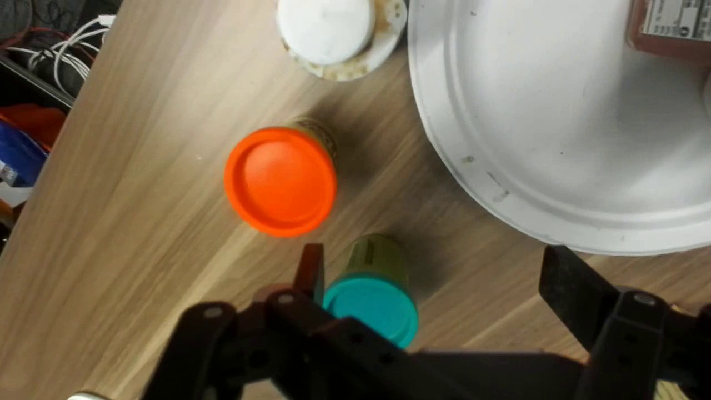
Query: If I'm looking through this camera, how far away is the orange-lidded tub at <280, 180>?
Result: 183 mm
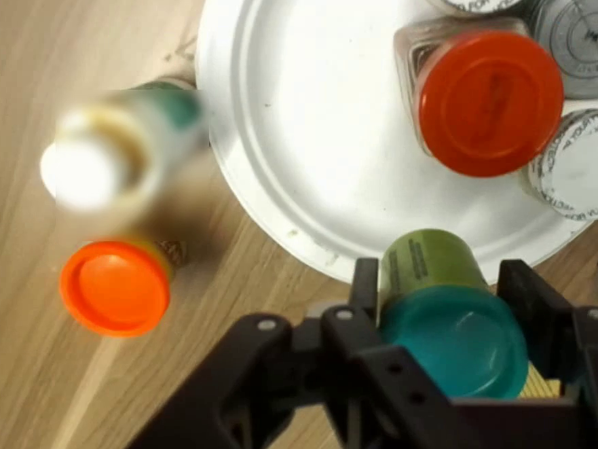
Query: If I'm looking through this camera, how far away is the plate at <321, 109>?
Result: 255 mm
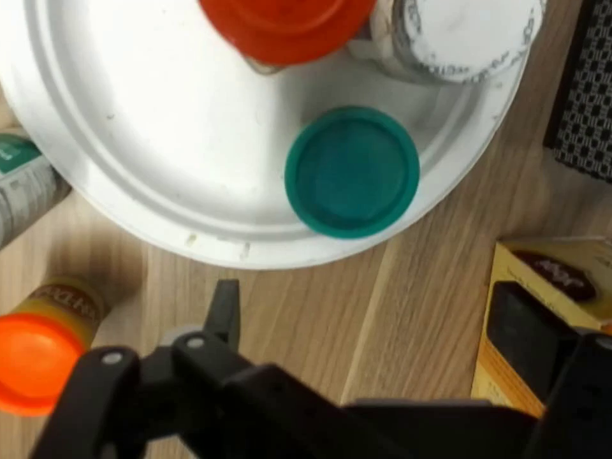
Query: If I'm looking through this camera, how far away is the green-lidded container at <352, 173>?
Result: 177 mm
